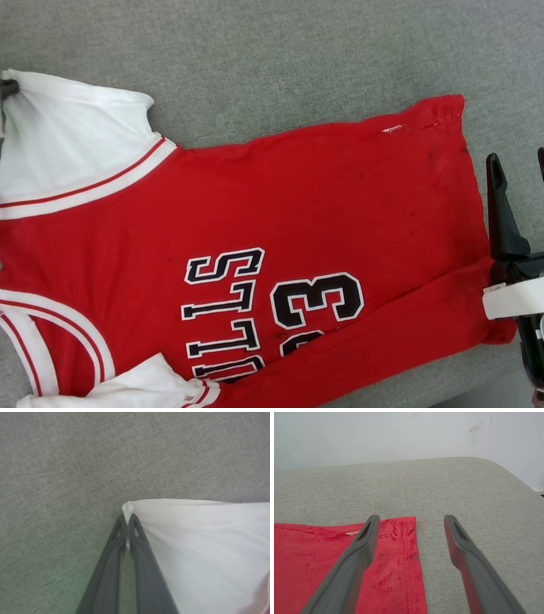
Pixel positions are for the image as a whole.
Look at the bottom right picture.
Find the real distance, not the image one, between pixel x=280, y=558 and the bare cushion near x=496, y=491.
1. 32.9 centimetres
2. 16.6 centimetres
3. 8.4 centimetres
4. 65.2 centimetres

1. 32.9 centimetres

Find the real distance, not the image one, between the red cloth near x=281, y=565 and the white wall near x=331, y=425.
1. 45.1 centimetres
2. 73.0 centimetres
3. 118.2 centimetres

1. 45.1 centimetres

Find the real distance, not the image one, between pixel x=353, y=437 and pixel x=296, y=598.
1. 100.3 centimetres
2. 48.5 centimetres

2. 48.5 centimetres

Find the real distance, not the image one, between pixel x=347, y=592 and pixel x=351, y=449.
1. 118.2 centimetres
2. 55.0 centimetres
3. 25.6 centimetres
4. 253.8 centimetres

2. 55.0 centimetres

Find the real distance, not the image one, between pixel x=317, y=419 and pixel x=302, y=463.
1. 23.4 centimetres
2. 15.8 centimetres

2. 15.8 centimetres

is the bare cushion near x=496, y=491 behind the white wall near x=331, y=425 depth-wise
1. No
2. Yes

1. No

